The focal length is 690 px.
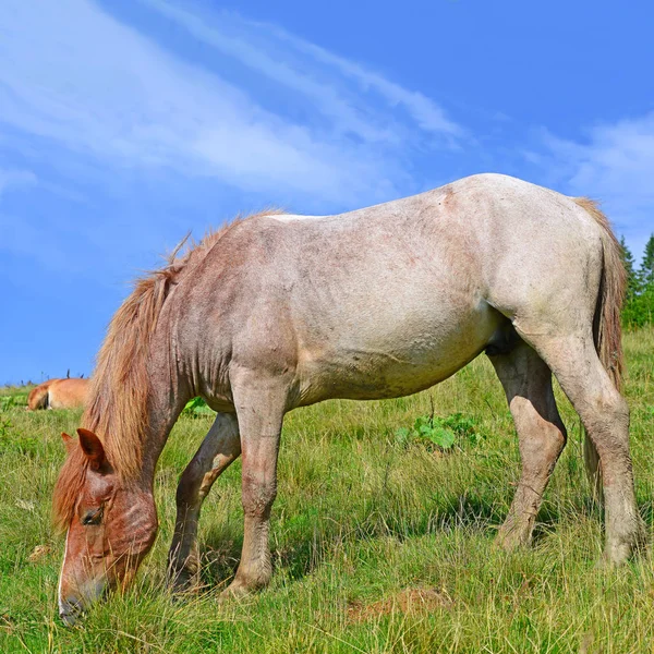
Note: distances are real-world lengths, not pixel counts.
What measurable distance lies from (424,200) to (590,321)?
1.29 meters

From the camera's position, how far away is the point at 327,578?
4.00 meters

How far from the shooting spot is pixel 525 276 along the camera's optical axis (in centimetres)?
416

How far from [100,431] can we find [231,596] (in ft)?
4.19

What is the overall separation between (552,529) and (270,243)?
8.78ft

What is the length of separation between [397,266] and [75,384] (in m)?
13.3

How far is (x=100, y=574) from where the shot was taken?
394cm

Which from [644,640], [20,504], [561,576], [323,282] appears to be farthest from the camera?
[20,504]

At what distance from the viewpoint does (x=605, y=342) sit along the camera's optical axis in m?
4.46

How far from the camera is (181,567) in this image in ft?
15.2

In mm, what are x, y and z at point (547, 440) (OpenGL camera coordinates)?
(1453, -750, -4562)

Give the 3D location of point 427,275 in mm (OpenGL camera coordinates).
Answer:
(616, 316, -4234)

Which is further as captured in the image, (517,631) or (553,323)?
(553,323)

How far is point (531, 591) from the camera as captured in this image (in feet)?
11.5

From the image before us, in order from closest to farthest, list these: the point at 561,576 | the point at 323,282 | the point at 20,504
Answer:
the point at 561,576, the point at 323,282, the point at 20,504

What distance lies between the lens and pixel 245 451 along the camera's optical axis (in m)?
4.24

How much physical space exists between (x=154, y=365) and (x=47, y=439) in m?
4.17

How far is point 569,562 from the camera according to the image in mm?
3785

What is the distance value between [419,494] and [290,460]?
4.84 feet

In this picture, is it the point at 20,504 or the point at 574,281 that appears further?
the point at 20,504

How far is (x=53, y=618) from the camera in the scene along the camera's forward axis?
3.68 meters

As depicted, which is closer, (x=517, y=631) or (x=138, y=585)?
(x=517, y=631)

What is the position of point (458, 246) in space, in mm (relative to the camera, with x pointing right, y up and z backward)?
(807, 492, -4258)
